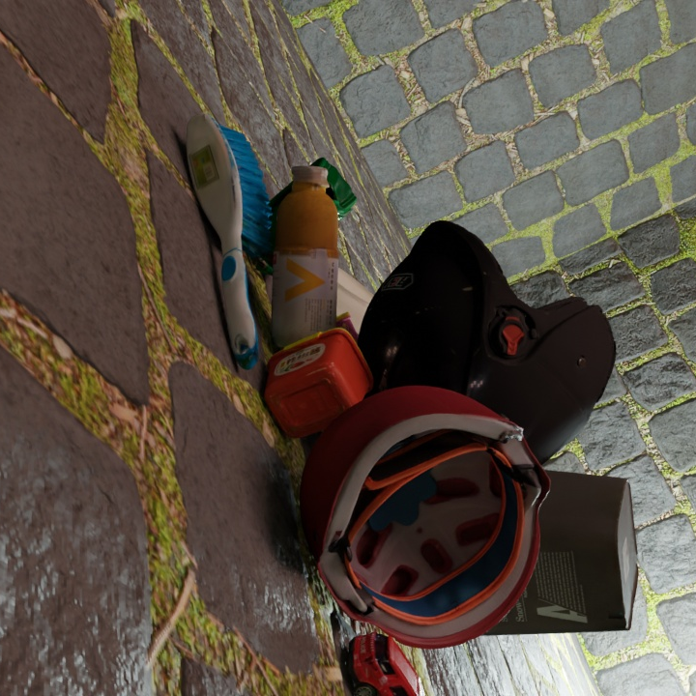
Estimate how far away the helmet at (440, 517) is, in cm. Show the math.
Edges: (424, 386), (424, 648)
Physical span across the line of sight ~ 22.9 cm
Span in the image = 648 - 386 = 262 px
Focal length ~ 890 px
Depth = focal length * physical span / span in the image = 890 * 22.9 / 262 = 77.8 cm
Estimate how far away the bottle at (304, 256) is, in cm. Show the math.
Edges: (308, 166), (301, 340)
Physical span across the line of sight ~ 18.0 cm
Span in the image = sqrt((308 - 301)**2 + (340 - 166)**2) = 174 px
Depth = focal length * physical span / span in the image = 890 * 18.0 / 174 = 92.1 cm
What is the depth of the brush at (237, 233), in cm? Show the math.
Edges: (200, 115), (256, 364)
Physical span across the line of sight ~ 25.2 cm
Span in the image = sqrt((256 - 200)**2 + (364 - 115)**2) = 255 px
Depth = focal length * physical span / span in the image = 890 * 25.2 / 255 = 88.0 cm
